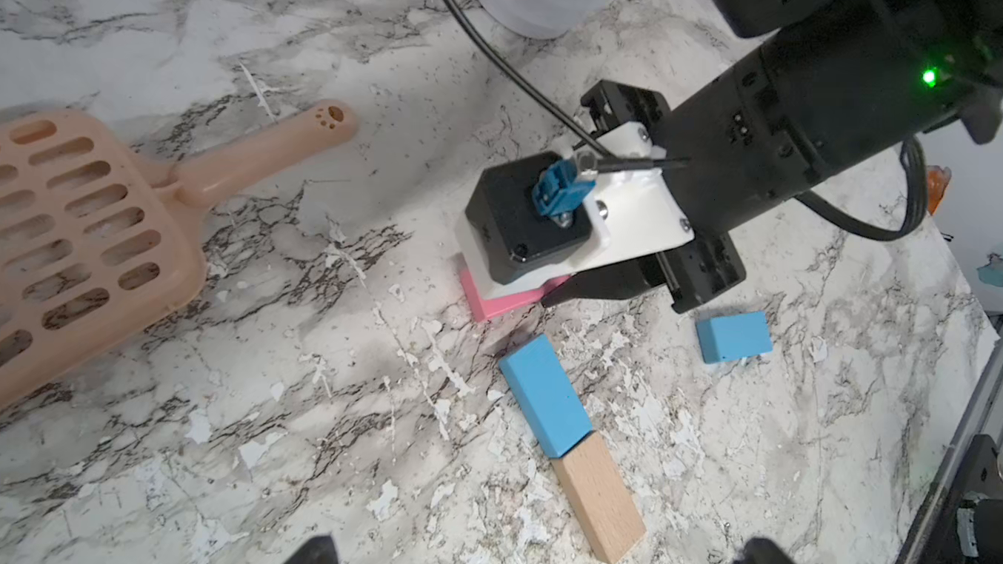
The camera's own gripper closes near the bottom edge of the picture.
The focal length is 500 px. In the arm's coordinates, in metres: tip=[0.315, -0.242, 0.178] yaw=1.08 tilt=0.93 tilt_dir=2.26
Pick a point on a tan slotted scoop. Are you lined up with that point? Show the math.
Tan slotted scoop: at (10, 252)
Where the gripper would land if lowered vertically: (374, 509)
Offset right in the picture ≈ -0.143 m
Offset up in the picture ≈ 0.086 m
Picture right, in the arm's axes = (cos(yaw), sin(yaw)) = (cos(1.08), sin(1.08)) = (0.471, 0.882)
Picture up, in the arm's axes = (-sin(yaw), cos(yaw)) = (-0.882, 0.471)
Move = offset right × picture right + offset up × picture up = -0.143 × (0.471, 0.882) + 0.086 × (-0.882, 0.471) = (-0.143, -0.086) m
New position = tip + move = (0.315, -0.242) + (-0.143, -0.086) = (0.172, -0.328) m
Distance to move = √((-0.143)² + (-0.086)²) = 0.167 m
Lined up (within 0.02 m)? 0.167 ≥ 0.02, so no
